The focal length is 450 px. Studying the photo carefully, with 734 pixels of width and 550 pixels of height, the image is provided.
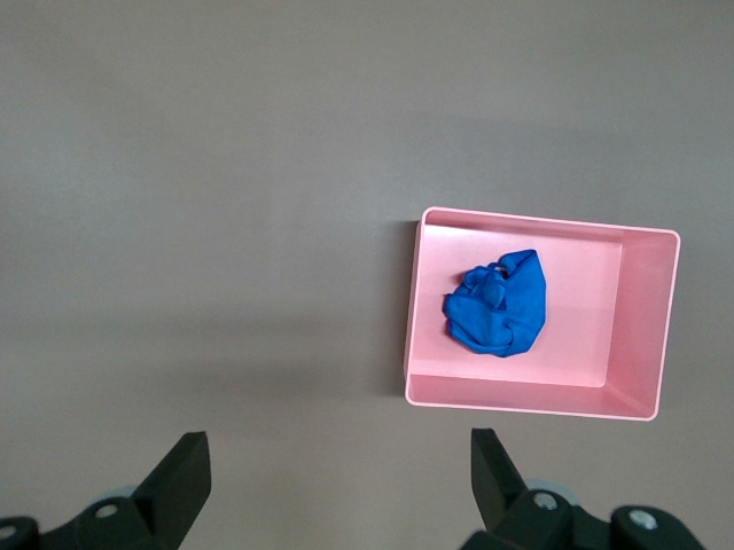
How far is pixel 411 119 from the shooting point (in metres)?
0.614

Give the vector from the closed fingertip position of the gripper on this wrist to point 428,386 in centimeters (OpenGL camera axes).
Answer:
(9.1, -9.1, -44.5)

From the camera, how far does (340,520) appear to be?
2.154 ft

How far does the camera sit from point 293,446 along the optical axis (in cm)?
64.5

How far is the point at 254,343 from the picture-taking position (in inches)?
24.84

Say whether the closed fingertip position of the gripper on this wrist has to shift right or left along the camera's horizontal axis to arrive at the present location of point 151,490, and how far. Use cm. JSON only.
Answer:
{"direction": "left", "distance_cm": 4.6}

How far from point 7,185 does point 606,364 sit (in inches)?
34.88

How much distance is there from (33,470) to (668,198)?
0.996 metres

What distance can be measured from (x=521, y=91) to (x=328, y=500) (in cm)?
65.2

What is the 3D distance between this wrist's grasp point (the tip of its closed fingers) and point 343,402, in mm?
495

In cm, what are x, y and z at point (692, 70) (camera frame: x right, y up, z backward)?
(45.6, 29.3, -62.3)

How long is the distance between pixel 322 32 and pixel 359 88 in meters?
0.090

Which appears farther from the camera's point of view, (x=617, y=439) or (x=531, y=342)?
(x=617, y=439)

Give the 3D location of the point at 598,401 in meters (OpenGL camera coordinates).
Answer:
(0.316, -0.173, -0.609)

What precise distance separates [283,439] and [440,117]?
511 mm

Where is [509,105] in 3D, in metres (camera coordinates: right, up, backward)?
(0.196, 0.239, -0.618)

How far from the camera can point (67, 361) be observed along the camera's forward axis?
0.623m

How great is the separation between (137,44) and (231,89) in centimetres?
13.9

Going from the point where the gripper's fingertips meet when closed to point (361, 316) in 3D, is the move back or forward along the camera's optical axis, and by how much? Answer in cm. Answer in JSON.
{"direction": "forward", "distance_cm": 47.0}

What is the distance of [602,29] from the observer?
0.614m

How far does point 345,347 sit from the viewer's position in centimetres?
63.6

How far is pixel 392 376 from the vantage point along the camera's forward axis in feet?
2.107

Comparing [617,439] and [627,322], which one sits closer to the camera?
[627,322]

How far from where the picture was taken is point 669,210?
637mm
